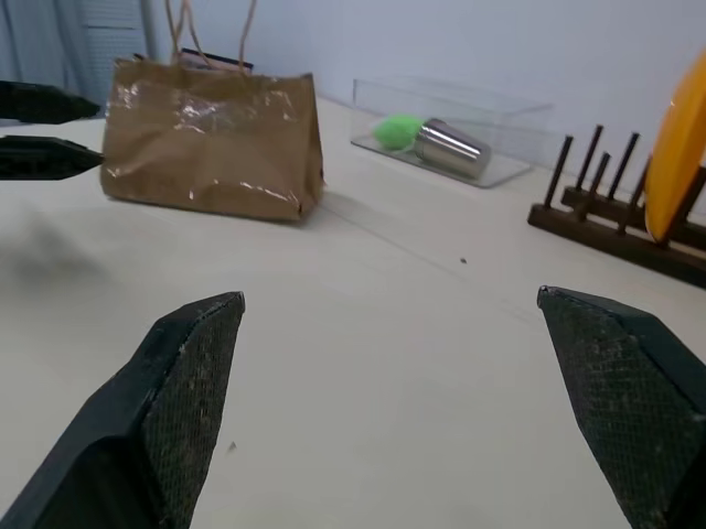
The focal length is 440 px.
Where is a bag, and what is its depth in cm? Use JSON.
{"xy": [200, 140], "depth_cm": 40.6}
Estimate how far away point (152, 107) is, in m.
0.405
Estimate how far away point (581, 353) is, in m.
0.085
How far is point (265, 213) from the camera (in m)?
0.402
